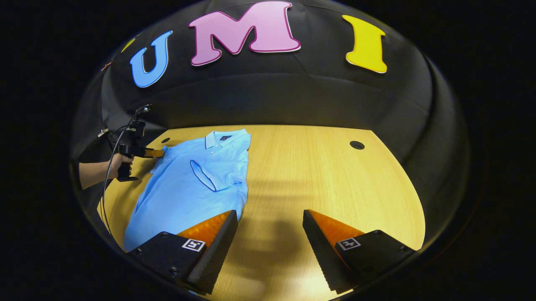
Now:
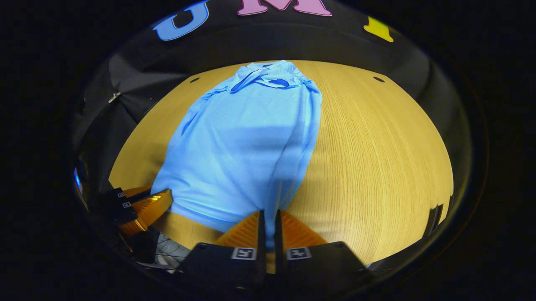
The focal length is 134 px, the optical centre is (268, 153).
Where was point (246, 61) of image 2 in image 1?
[213, 123]
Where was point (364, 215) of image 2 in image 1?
out of view
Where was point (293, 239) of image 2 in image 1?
on the gripper
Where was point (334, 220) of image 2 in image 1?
out of view
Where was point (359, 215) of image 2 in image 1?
out of view
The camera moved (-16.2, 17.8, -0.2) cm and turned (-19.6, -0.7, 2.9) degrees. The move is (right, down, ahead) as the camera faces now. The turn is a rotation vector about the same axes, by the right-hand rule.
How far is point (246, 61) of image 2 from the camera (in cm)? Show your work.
Same point in image 1: (213, 123)
Lens distortion: too large to triangulate
Depth ≈ 50.2 cm
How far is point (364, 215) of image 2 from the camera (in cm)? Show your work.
Same point in image 1: out of view, so can't triangulate
Depth ≈ 11.4 cm
